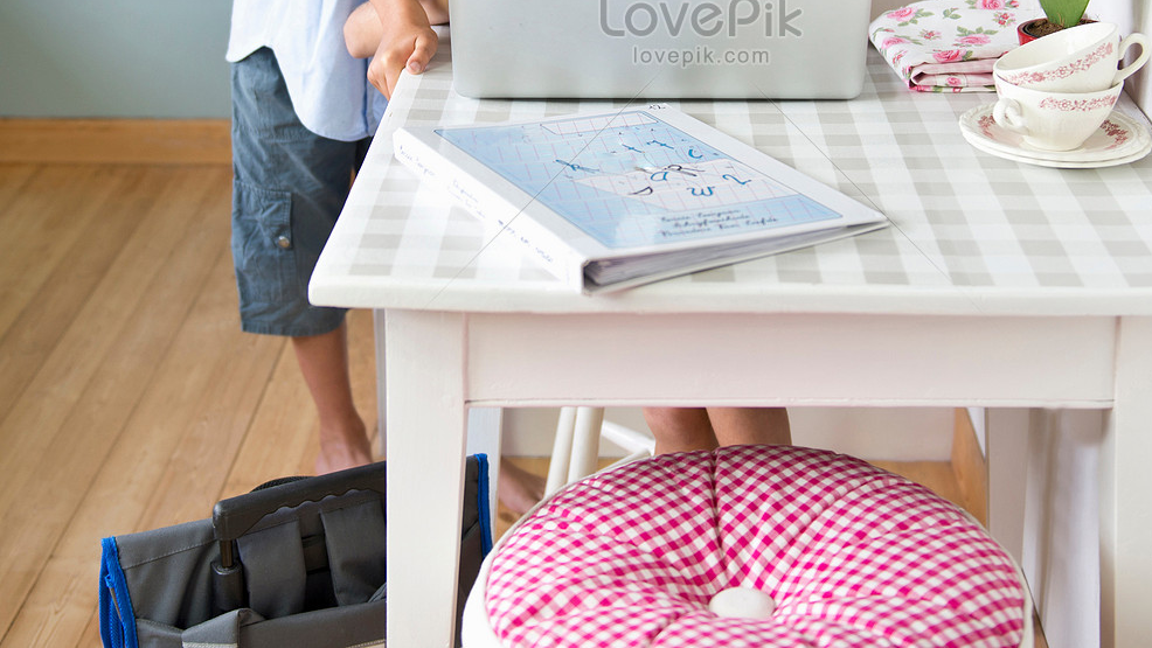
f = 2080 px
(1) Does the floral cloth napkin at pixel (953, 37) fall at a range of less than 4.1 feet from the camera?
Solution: No.
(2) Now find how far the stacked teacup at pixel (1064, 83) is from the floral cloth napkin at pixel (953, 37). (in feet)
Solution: 0.7 feet.
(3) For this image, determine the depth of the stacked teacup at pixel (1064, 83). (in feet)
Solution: 5.3 feet.
